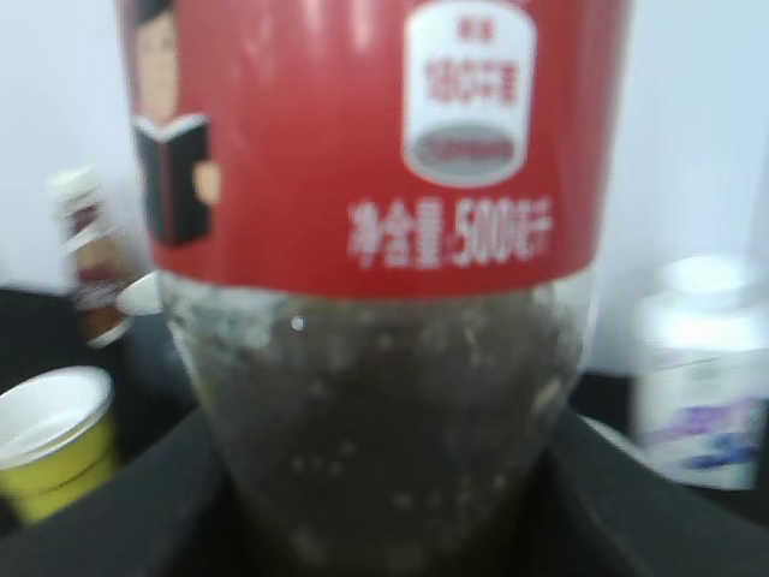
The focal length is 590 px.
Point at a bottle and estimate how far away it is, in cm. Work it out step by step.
Location: (100, 265)
Endpoints: (78, 170), (112, 342)
Size in the image = sqrt((112 - 78)^2 + (342 - 170)^2) = 175 px
Real size: about 20.9 cm
Depth = focal length * real size / size in the image = 590 * 20.9 / 175 = 70.5 cm
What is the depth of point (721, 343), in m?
0.35
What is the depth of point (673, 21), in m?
0.40
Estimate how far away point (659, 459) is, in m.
0.40
